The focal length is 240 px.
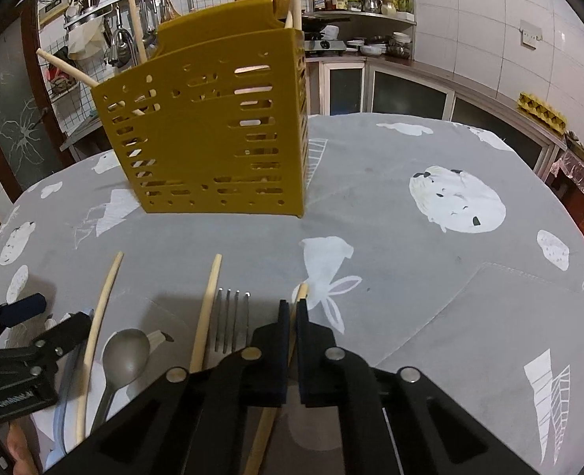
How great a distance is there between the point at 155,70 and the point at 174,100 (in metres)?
0.026

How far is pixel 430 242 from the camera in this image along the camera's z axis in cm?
15.4

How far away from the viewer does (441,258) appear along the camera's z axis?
0.472 feet

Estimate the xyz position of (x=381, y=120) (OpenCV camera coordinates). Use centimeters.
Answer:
(12.0, -15.8, 28.6)

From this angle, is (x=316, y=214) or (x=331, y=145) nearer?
(x=316, y=214)

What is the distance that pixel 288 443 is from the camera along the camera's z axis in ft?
0.269

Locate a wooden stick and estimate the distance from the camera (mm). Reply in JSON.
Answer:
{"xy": [207, 311], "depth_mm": 131}

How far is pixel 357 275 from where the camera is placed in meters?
0.142

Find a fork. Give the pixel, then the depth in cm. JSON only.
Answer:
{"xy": [233, 319], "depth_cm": 12.8}

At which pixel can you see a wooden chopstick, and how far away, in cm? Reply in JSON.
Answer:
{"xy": [300, 294], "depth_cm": 13.5}

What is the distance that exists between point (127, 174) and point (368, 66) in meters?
1.389

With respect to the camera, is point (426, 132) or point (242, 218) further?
point (426, 132)

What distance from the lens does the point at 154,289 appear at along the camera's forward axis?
0.467 ft

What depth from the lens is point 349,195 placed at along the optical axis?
0.625ft

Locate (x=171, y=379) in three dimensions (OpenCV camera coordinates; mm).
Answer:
(-37, 44, 59)

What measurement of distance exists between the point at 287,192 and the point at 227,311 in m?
0.089

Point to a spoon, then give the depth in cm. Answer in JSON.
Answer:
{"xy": [126, 353], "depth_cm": 11.0}

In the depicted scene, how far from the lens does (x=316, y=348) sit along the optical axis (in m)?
0.082

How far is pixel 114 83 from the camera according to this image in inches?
4.19

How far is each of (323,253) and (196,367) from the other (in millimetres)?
102

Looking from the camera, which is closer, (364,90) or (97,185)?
(97,185)
